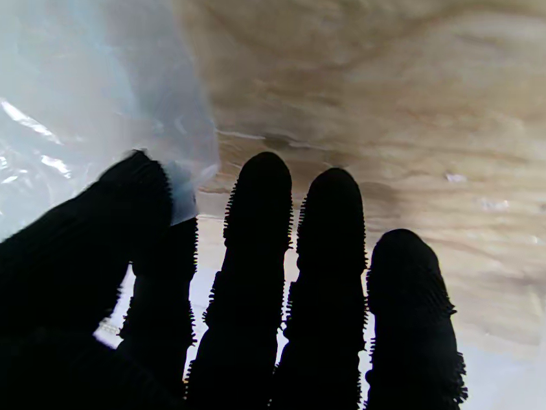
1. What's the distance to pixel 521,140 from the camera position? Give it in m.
0.08
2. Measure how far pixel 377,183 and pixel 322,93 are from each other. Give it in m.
0.04
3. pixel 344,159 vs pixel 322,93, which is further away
pixel 344,159
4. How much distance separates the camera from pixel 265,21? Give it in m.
0.07
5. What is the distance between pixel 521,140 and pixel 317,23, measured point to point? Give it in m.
0.05
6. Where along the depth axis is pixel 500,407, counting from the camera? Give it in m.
0.33
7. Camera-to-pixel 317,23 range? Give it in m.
0.06
